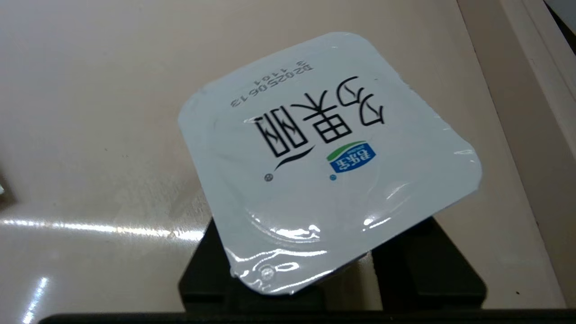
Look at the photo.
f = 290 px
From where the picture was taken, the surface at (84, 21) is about 164 millimeters away.
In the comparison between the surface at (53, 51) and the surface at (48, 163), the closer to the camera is the surface at (48, 163).
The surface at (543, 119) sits 136 millimeters from the camera.
